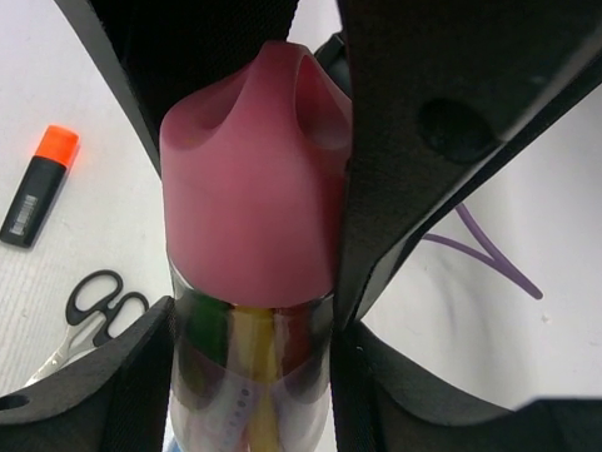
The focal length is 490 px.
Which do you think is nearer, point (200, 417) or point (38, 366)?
point (200, 417)

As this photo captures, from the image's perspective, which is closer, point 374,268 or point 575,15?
point 575,15

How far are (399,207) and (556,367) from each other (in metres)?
0.538

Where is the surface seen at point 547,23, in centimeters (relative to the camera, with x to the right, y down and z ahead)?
(2.0, -1.7, 4.1)

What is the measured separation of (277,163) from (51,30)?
0.454m

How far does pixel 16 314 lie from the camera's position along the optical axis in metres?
0.341

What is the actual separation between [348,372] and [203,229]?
0.148ft

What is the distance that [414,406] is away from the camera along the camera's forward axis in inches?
2.83

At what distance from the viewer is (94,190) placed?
0.400 metres

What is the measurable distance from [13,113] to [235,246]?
0.392m

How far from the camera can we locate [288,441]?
0.440ft

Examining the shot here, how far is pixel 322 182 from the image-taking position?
9.4cm

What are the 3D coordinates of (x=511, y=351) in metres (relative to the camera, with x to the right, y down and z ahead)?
(0.214, 0.128, 0.502)

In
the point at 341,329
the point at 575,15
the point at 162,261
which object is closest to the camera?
the point at 575,15

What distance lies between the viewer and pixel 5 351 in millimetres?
329

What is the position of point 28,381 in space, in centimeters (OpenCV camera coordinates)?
(-19.0, 10.8, 32.6)

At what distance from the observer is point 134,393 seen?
10.0 centimetres

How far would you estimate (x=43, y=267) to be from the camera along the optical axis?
0.360m

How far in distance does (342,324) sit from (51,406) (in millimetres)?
66

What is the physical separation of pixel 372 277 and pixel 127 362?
52 mm

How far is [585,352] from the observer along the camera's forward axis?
21.41 inches

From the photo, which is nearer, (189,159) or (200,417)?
(189,159)

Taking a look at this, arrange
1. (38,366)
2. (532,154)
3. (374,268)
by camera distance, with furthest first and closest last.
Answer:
1. (532,154)
2. (38,366)
3. (374,268)
